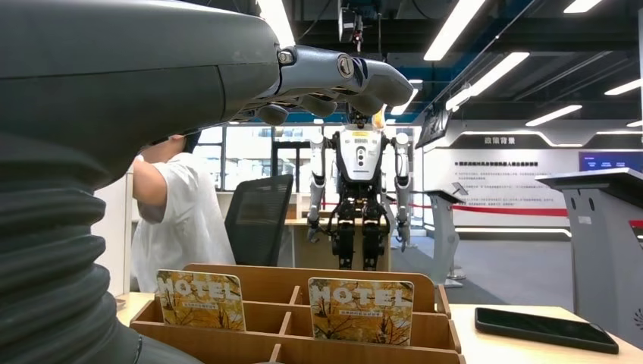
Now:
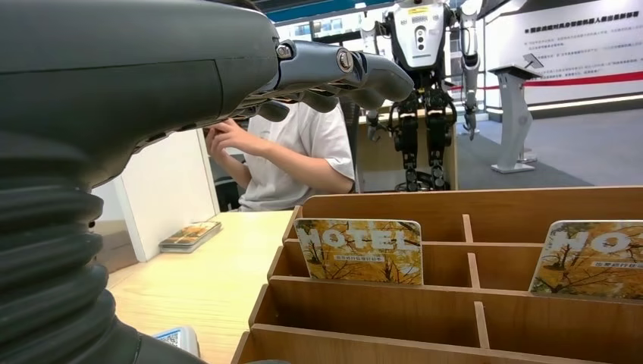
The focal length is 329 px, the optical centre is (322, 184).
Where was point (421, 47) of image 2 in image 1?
[360, 163]
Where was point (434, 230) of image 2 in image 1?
[276, 297]
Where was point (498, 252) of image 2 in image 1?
[307, 312]
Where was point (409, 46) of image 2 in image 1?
[350, 161]
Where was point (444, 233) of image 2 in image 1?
[285, 300]
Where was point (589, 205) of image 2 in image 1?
hidden
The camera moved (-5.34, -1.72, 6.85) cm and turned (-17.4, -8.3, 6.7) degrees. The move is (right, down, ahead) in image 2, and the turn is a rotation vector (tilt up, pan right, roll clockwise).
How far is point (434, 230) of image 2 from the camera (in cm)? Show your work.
In image 1: (276, 297)
Lens distortion: small
With the camera's turn undone = (276, 297) rotated by (17.4, 8.3, -6.7) degrees = (332, 194)
Shift in x = 332 − 434 = -102 px
Pixels from centre = 332 − 322 = 10 px
Depth = (focal length × move right − pixels from centre × move ahead) ÷ shift = (329 × (-5.34) − 10 × 6.85) ÷ (-102) = (-1756.86 − 68.5) ÷ (-102) = -1825.36 ÷ (-102) = 17.9 cm
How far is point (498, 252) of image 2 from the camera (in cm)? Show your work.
In image 1: (307, 312)
Lens distortion: small
With the camera's turn undone = (307, 312) rotated by (17.4, 8.3, -6.7) degrees = (363, 205)
Shift in x = 363 − 498 = -135 px
Pixels from centre = 363 − 322 = 41 px
Depth = (focal length × move right − pixels from centre × move ahead) ÷ shift = (329 × (-5.34) − 41 × 6.85) ÷ (-135) = (-1756.86 − 280.85) ÷ (-135) = -2037.71 ÷ (-135) = 15.1 cm
